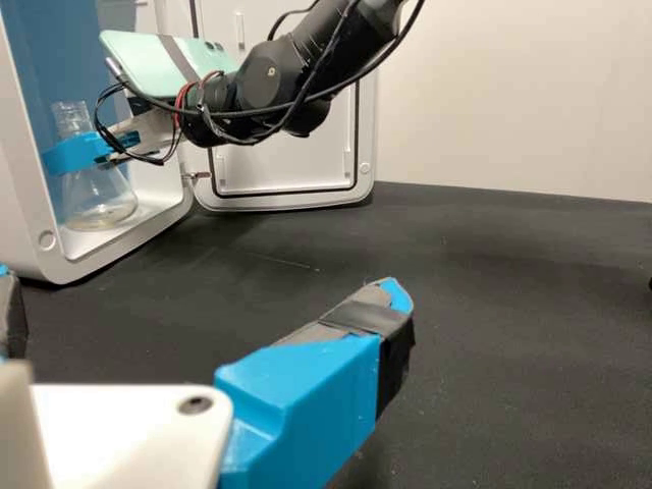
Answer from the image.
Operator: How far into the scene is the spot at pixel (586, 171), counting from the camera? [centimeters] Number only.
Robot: 72.1
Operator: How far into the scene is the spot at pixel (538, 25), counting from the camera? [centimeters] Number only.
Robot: 67.0
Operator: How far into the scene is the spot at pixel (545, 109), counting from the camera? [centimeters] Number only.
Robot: 70.6
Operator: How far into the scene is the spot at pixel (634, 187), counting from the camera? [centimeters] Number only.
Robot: 71.1
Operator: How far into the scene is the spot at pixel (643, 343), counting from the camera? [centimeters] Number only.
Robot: 38.1
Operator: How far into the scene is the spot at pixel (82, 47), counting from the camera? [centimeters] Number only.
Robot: 61.0
